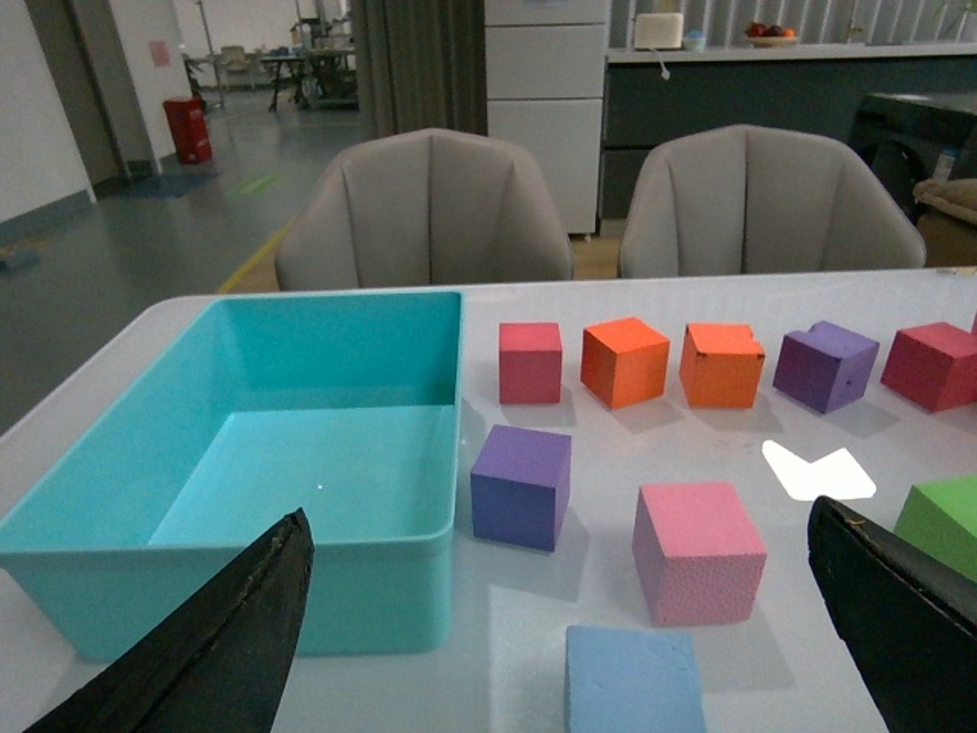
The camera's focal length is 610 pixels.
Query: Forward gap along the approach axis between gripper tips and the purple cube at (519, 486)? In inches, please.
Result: 9.0 in
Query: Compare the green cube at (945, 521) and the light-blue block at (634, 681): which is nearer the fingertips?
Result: the light-blue block
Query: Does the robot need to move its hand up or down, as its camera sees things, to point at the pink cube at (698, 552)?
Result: down
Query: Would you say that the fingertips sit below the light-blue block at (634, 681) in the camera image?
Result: no
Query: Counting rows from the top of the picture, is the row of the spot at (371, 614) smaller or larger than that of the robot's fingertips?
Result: larger
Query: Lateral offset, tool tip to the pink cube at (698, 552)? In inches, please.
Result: 4.3 in to the right
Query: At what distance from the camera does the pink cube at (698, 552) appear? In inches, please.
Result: 13.4 in
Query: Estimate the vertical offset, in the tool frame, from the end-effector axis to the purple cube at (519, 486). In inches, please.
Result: 7.5 in down
